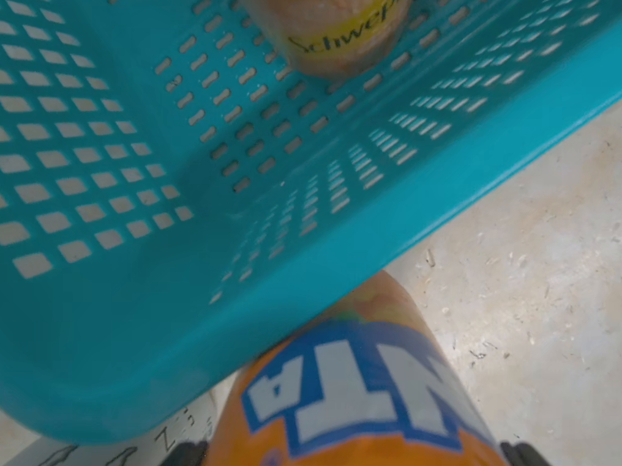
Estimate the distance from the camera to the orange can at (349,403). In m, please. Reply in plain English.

Estimated at 0.070 m.

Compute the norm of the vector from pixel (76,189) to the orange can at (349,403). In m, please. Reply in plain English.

About 0.122 m apart.

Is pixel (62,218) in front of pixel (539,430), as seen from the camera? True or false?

True

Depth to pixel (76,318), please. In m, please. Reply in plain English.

Close to 0.121 m.

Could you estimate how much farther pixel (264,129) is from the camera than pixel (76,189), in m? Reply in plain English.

Something like 0.041 m.

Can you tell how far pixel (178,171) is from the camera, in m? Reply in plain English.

About 0.191 m from the camera.

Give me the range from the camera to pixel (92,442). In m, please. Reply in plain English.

Looks like 0.106 m.

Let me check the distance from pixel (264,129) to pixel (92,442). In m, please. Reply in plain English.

Roughly 0.126 m.

